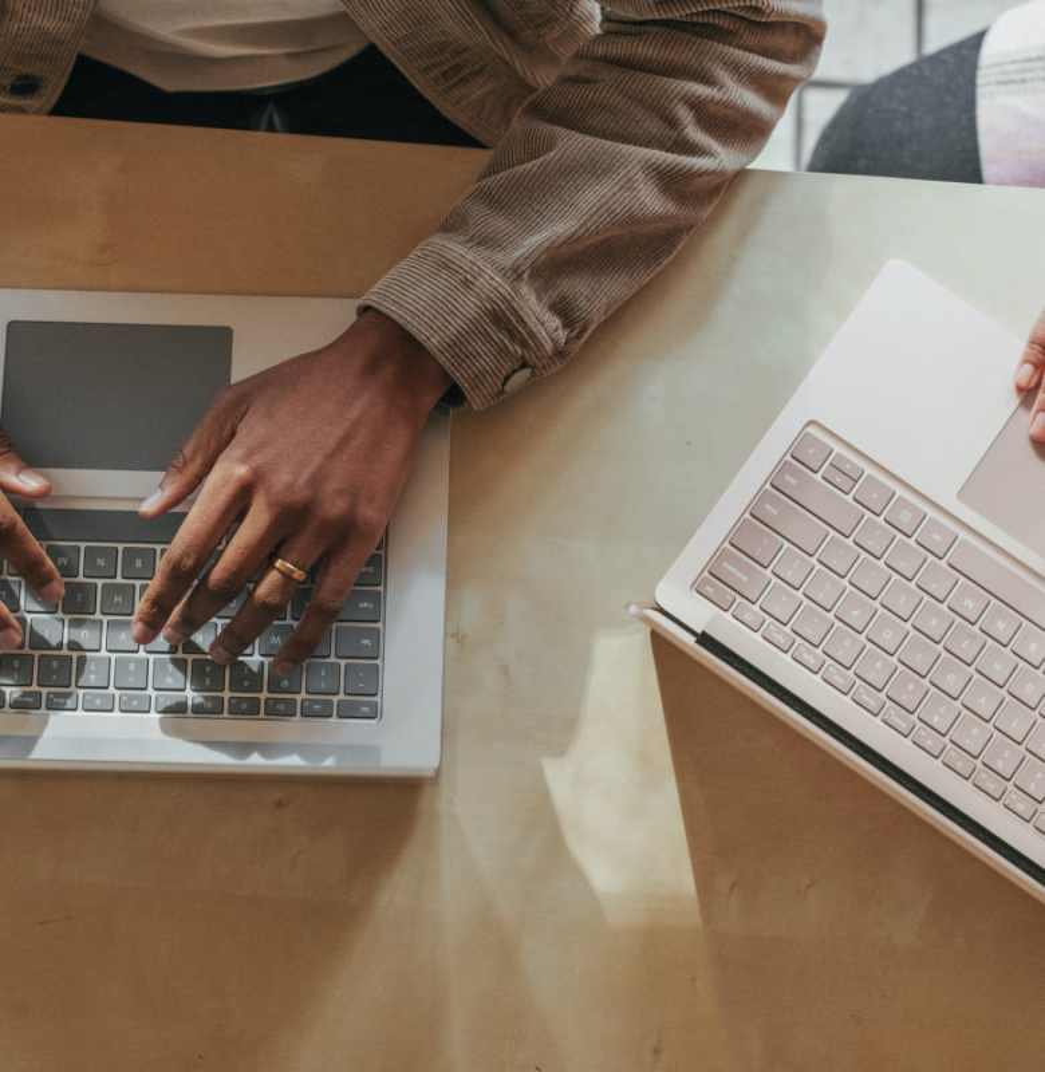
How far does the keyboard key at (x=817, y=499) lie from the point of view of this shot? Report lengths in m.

0.605 m

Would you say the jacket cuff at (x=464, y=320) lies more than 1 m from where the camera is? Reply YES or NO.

NO

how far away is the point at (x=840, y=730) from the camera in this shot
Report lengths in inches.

23.3 in

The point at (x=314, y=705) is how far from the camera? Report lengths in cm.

59.5 cm

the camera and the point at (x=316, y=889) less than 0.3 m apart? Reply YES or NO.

NO

